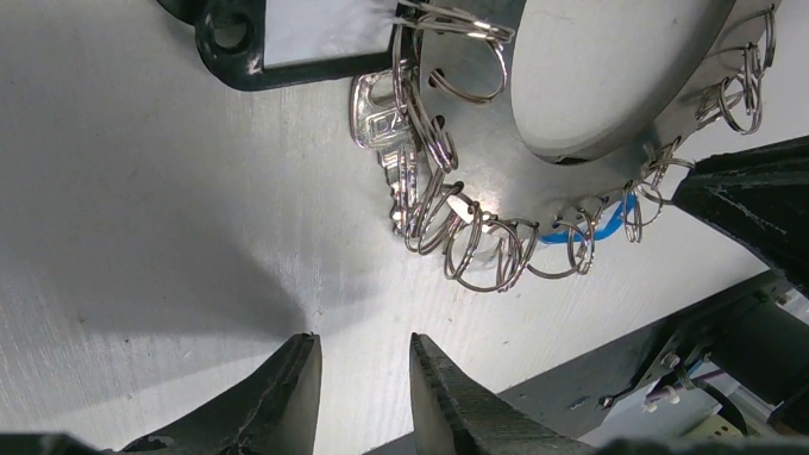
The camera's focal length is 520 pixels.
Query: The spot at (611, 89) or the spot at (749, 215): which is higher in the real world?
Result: It's the spot at (749, 215).
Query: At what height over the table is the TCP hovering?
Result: The drop is 16mm.
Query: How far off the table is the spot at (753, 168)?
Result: It's 41mm up.
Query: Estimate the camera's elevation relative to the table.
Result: It's 100mm up.
